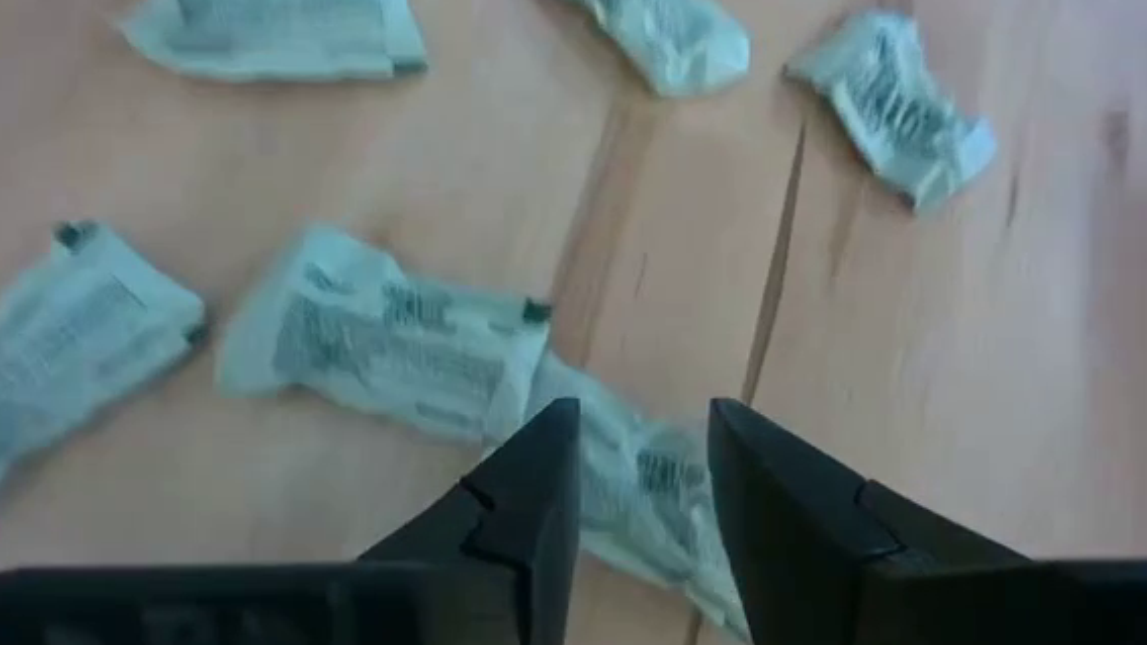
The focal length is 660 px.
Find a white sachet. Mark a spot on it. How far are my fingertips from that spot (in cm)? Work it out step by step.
Where the fingertips would meet: at (660, 435), depth ≈ 10.9 cm
White sachet: at (927, 146), depth ≈ 15.3 cm
Forward = object depth - fingertip depth = 15.3 - 10.9 = 4.4 cm
Right of the fingertips ≈ 6.7 cm
Down from the fingertips ≈ -6.0 cm
Total distance = √(forward² + right² + down²) = √(4.4² + 6.7² + (-6.0)²) = 10.0 cm
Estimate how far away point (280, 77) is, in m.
0.132
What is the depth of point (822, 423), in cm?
13.6
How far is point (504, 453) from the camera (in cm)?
8.3
